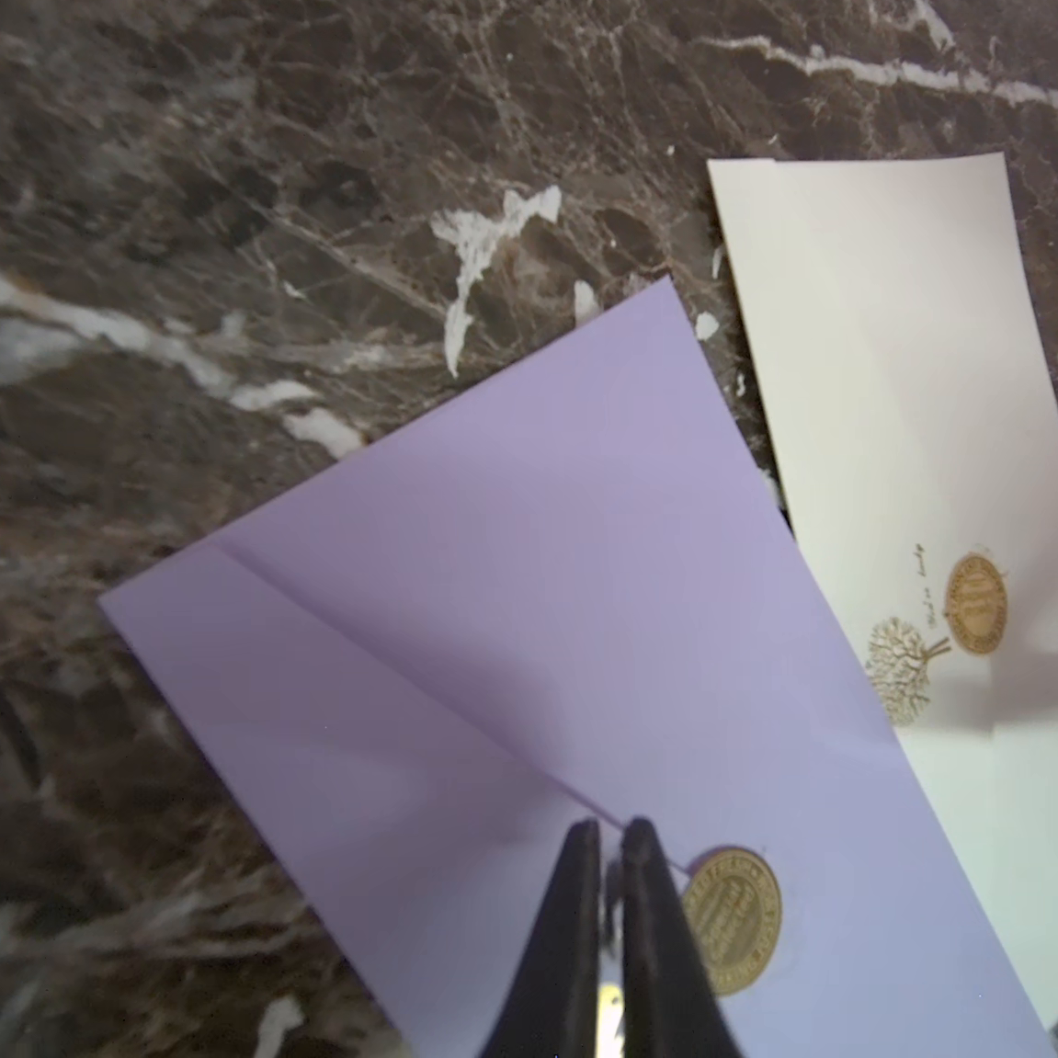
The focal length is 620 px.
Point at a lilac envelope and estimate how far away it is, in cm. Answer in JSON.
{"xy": [562, 576], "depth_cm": 11.7}
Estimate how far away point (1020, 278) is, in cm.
18.3
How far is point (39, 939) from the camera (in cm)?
8.4
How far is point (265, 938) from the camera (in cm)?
9.4
